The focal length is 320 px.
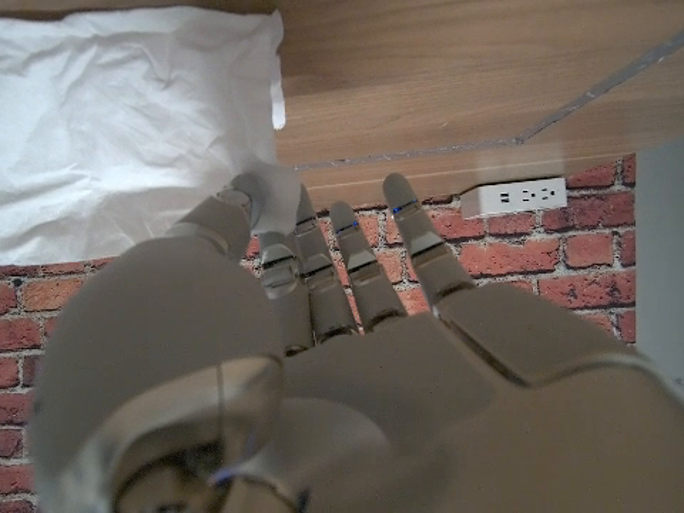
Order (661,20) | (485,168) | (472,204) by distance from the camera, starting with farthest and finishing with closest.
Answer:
(472,204) → (485,168) → (661,20)

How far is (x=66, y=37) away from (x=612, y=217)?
821 mm

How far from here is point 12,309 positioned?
0.553 meters

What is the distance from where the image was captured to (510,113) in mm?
279

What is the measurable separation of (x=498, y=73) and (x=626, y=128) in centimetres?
24.1

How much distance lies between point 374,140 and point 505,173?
0.285m

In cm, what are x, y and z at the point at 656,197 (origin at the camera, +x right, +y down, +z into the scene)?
(58.7, -10.2, 69.2)

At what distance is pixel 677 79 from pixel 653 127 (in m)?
0.134

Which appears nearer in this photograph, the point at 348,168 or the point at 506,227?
the point at 348,168

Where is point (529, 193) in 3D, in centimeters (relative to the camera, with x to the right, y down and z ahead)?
(29.6, -9.3, 56.0)

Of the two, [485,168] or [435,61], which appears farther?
[485,168]

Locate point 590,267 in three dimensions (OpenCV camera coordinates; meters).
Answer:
(0.459, 0.020, 0.665)

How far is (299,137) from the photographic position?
261 millimetres

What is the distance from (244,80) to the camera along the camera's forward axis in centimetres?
13.7

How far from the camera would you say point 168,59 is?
127mm

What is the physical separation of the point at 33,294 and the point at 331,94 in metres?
0.725

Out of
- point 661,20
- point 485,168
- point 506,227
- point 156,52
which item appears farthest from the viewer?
point 506,227

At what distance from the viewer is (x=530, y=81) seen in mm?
229

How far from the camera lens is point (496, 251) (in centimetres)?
64.9

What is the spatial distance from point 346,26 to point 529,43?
10.4cm

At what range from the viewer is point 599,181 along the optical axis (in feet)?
2.182

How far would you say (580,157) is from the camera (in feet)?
1.523

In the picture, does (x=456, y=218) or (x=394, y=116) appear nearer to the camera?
(x=394, y=116)
